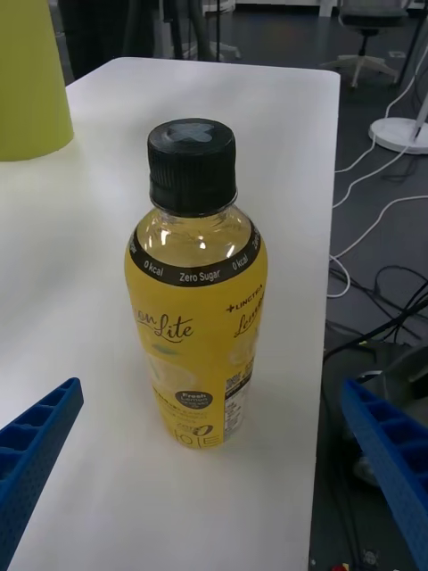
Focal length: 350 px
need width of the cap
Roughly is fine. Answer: Maybe 28 millimetres.
